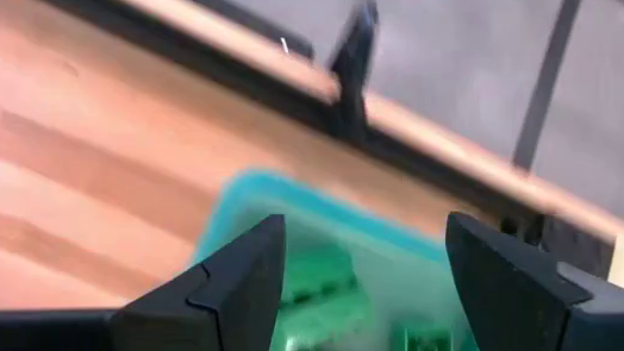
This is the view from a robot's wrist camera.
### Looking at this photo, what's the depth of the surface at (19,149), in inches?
Roughly 9.3in from the viewpoint.

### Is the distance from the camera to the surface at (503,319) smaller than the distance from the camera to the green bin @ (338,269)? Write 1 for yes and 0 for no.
1

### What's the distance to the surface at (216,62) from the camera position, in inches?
Close to 9.9in.

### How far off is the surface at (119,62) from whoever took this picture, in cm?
The surface at (119,62) sits about 25.3cm away.

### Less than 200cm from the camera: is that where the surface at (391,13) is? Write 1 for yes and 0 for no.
1

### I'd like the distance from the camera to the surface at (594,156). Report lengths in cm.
131.4cm, roughly.

